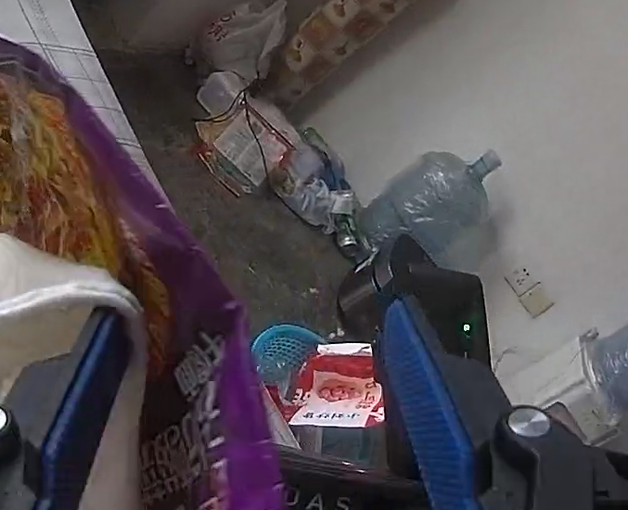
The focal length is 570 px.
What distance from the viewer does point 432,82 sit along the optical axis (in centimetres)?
165.2

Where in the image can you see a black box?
[436, 301]

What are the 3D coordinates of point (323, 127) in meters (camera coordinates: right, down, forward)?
(0.033, -0.415, 1.837)

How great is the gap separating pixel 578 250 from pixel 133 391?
170.7cm

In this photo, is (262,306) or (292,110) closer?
(262,306)

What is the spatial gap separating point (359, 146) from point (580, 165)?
0.701 metres

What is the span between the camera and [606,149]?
4.883ft

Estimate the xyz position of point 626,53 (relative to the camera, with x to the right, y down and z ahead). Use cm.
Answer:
(91.7, -53.7, 138.9)

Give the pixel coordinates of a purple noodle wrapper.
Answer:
(156, 292)

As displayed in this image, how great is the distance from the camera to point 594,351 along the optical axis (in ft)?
5.060

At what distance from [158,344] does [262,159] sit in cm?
134.0

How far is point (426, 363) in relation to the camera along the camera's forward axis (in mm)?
100

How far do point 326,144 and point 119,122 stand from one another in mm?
1479

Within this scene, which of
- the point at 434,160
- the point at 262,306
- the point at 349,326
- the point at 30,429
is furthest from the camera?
the point at 434,160

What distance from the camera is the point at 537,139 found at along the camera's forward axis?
1.566 metres

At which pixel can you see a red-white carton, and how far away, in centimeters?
[334,388], 86.9 centimeters

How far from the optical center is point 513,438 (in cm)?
7.7

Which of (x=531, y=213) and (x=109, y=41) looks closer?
(x=109, y=41)

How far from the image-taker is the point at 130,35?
4.403 ft

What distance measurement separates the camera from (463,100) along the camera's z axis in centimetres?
162.9
